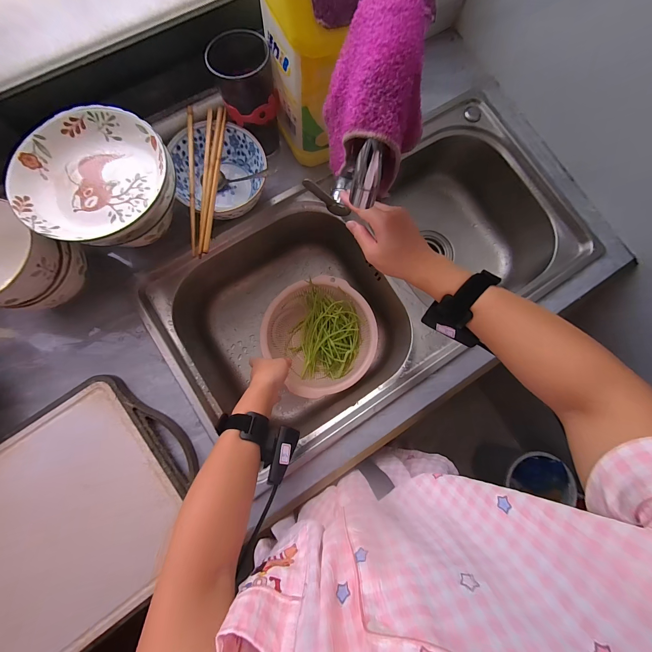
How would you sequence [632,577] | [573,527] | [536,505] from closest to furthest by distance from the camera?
1. [632,577]
2. [573,527]
3. [536,505]

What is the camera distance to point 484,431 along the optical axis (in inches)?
56.00

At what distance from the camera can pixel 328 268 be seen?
658 mm

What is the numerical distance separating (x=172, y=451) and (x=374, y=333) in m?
0.39

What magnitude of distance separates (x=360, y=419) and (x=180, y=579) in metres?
0.29

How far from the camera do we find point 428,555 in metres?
0.23

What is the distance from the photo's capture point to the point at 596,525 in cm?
18.2

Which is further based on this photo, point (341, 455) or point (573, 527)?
point (341, 455)

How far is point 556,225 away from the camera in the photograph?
550 millimetres

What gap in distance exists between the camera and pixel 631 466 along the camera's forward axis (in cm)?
19.0

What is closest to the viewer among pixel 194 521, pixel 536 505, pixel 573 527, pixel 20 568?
pixel 573 527

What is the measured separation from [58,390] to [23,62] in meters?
0.43

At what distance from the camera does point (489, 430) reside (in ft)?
4.62

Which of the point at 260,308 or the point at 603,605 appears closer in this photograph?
the point at 603,605

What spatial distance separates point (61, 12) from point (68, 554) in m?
0.69

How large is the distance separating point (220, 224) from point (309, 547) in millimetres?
464

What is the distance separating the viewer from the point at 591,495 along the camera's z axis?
208 mm

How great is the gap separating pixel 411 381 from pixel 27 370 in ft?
2.00

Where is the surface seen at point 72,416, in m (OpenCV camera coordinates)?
(-0.371, 0.133, 0.420)

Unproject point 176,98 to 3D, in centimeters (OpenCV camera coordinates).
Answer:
(-22.8, -34.8, 43.9)

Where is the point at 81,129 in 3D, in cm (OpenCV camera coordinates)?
(-31.2, -25.1, 36.7)

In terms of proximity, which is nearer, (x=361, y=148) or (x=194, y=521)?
(x=361, y=148)

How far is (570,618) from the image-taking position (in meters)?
0.17
